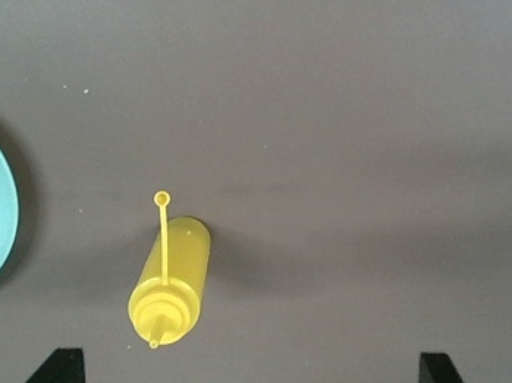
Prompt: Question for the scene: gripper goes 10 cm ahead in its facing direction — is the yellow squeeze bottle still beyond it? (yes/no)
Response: yes

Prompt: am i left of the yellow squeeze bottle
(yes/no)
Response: no

